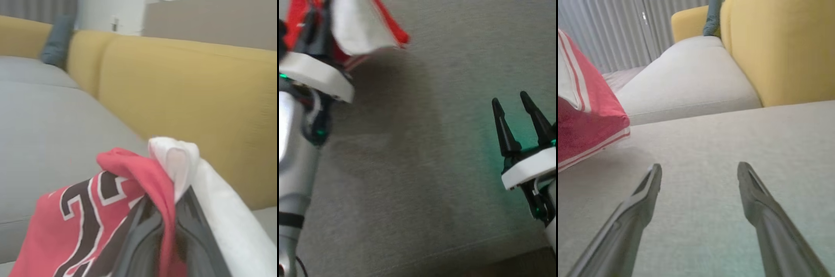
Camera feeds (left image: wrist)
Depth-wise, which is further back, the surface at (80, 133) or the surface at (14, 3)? The surface at (14, 3).
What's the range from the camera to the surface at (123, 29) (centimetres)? Approx. 211.6 centimeters.
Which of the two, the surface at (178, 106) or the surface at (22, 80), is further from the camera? The surface at (22, 80).
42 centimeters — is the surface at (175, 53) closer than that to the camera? No.
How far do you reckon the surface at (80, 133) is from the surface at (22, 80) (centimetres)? Approx. 82.8 centimeters.
